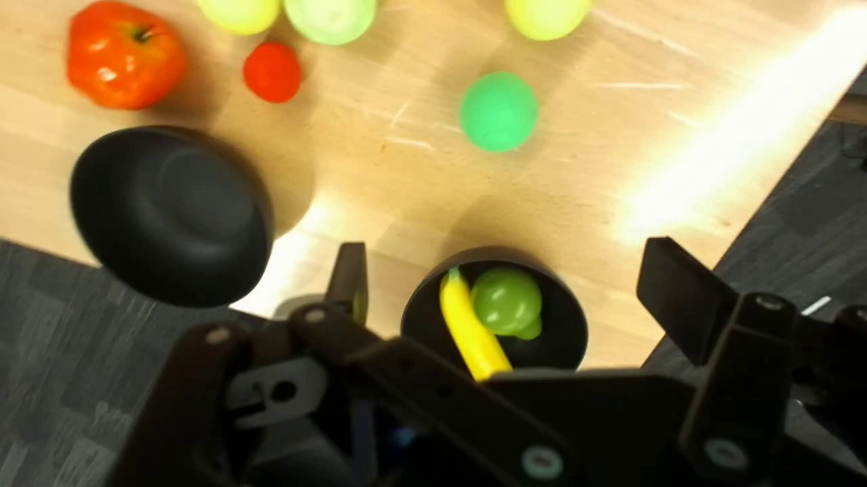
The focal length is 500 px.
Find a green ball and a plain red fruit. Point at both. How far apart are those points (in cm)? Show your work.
Green ball: at (499, 112), depth ≈ 37.8 cm
Plain red fruit: at (272, 72), depth ≈ 38.8 cm
Gap across the image ≈ 17.9 cm
Depth gap = 38.8 − 37.8 = 1.0 cm
Straight-line distance = √(gap across the image² + depth gap²) = √(17.9² + 1.0²) = 17.9 cm
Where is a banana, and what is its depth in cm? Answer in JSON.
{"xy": [467, 327], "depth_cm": 45.6}
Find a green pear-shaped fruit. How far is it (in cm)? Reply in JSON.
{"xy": [508, 303], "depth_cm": 44.5}
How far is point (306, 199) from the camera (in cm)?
47.1
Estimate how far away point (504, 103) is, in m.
0.377
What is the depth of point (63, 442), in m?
1.796
